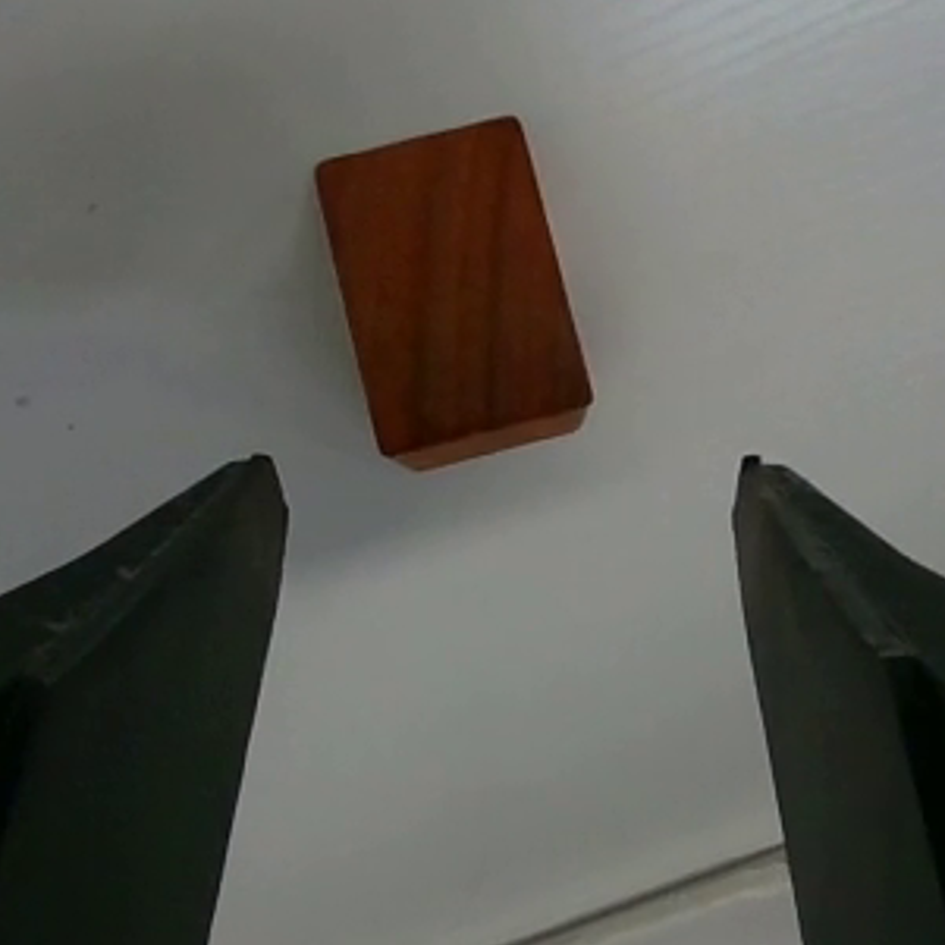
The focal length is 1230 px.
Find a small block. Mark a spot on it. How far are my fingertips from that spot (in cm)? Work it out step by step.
Where the fingertips would meet: at (502, 484), depth ~ 14.9 cm
Small block: at (466, 343), depth ~ 16.7 cm
Forward = object depth - fingertip depth = 16.7 - 14.9 = 1.8 cm
Right of the fingertips ~ -0.6 cm
Down from the fingertips ~ -1.7 cm
Total distance = sqrt(forward**2 + right**2 + down**2) = sqrt(1.8**2 + (-0.6)**2 + (-1.7)**2) = 2.5 cm
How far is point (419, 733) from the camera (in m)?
0.242
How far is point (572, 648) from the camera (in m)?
0.237
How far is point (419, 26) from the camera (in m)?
0.161
